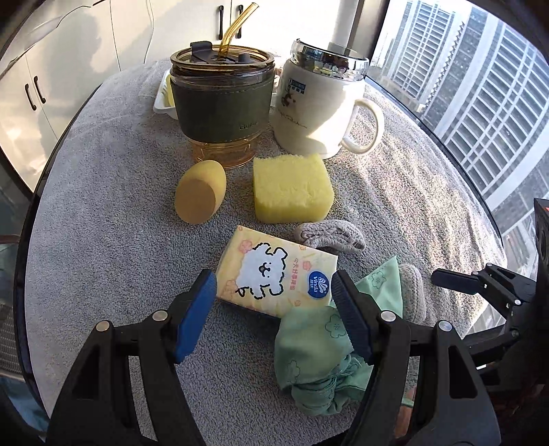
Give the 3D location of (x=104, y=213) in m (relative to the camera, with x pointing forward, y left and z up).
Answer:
(0.163, 0.167, 0.006)

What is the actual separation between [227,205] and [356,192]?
0.424ft

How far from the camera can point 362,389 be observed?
83 mm

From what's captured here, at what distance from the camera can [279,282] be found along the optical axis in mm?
126

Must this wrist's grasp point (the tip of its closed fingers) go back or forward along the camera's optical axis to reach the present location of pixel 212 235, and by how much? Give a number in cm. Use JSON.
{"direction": "forward", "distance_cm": 3.6}

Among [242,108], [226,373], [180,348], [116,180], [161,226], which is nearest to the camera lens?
[180,348]

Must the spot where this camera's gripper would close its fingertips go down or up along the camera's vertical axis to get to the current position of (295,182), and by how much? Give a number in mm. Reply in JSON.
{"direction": "up", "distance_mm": 65}

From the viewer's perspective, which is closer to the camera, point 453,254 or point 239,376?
point 239,376

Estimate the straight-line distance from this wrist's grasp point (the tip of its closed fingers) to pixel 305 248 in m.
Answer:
0.029

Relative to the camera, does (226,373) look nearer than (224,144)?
Yes

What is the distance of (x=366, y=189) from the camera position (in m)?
0.207

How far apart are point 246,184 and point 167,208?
0.077 meters

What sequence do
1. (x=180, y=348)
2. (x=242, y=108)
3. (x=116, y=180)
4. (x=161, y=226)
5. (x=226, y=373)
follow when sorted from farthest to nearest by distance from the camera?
(x=116, y=180) > (x=161, y=226) > (x=242, y=108) > (x=226, y=373) > (x=180, y=348)

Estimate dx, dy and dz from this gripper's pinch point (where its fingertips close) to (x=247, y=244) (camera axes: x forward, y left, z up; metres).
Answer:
(0.007, 0.016, 0.019)

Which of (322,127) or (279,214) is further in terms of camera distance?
(322,127)

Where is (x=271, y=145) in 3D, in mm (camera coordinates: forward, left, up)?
(227, 1, 83)

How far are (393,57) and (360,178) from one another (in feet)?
2.766

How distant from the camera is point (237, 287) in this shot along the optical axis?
122mm

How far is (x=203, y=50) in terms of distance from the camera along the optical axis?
139 millimetres

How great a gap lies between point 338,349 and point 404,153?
0.939ft

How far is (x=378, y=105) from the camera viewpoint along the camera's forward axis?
340 millimetres

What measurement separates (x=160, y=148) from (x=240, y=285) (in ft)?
0.606

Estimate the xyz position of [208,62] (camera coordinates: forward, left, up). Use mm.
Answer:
(126, 50, 122)

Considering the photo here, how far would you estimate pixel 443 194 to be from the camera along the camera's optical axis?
231 millimetres

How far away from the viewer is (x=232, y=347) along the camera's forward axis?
12.4cm

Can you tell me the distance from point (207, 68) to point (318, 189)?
0.126 metres

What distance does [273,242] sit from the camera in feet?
0.459
